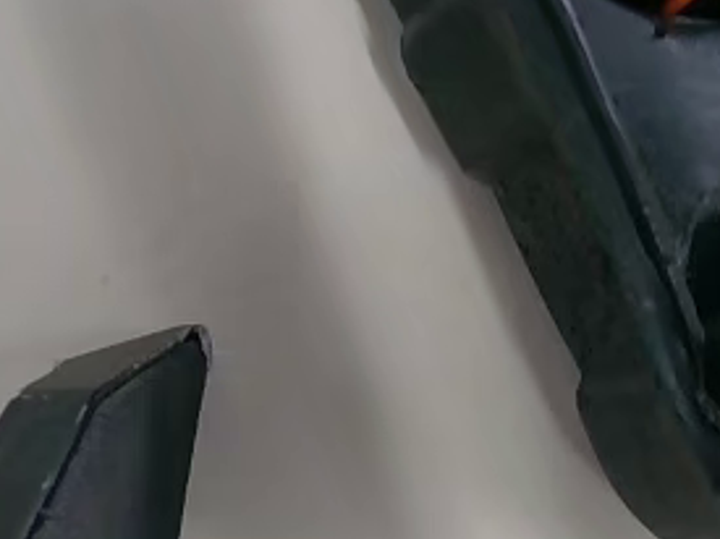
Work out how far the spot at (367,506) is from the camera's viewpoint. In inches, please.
4.3 inches

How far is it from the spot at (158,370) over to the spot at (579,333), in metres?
0.044 metres

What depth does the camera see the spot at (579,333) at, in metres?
0.107 metres

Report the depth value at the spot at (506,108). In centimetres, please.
10.4 centimetres

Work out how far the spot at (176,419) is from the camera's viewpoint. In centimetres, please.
9.5 centimetres

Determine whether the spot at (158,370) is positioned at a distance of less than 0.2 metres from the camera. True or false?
true

